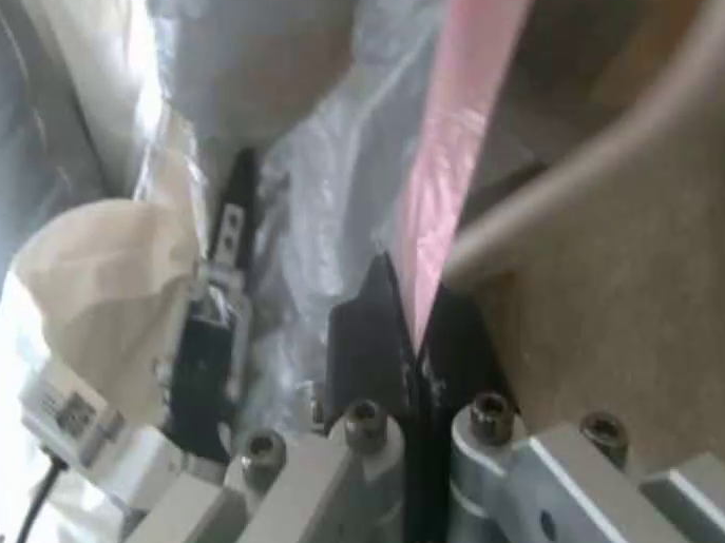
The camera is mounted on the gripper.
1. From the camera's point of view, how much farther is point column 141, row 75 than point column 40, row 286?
approx. 0.294 metres
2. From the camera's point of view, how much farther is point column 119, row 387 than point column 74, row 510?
approx. 0.068 metres
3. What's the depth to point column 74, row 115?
approx. 0.702 metres
